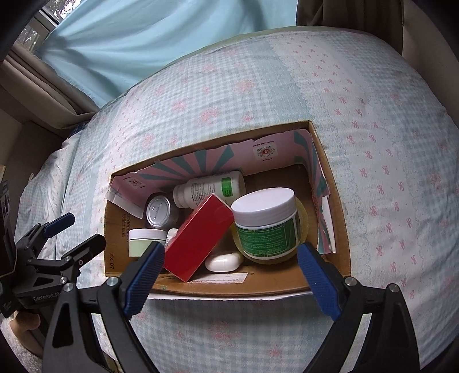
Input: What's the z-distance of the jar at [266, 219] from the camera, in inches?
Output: 6.3 inches
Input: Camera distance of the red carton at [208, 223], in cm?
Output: 19.9 centimeters
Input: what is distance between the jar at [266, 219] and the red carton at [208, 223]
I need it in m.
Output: 0.072 meters
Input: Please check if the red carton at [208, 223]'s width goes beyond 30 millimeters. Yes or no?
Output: Yes
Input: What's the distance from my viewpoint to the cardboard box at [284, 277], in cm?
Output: 15.6 centimeters
